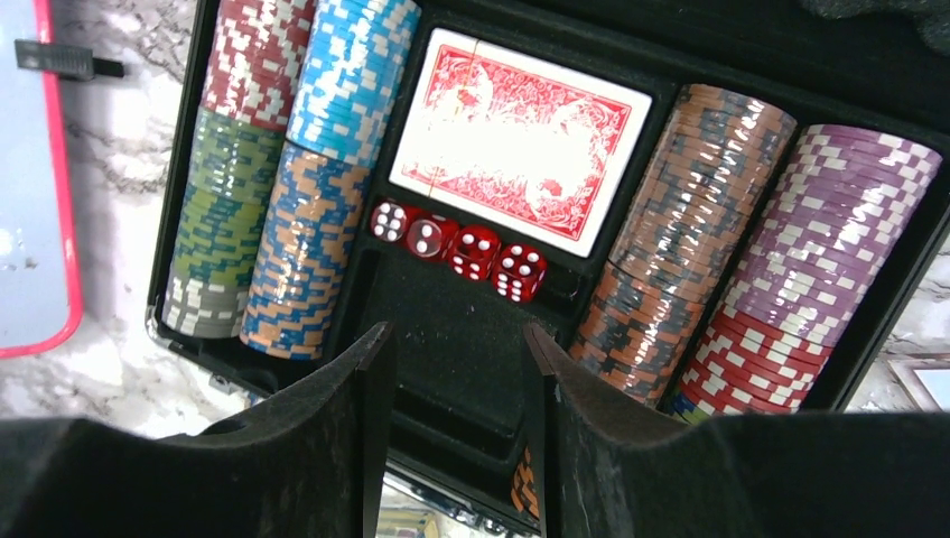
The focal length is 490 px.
<question>Do you know how wide the dice at (519, 271) is?</question>
<answer>2.0 cm.</answer>
<question>Depth to the dice at (519, 271), please.
(1) 13.4 cm
(2) 6.0 cm
(3) 9.0 cm
(4) 20.1 cm</question>
<answer>4</answer>
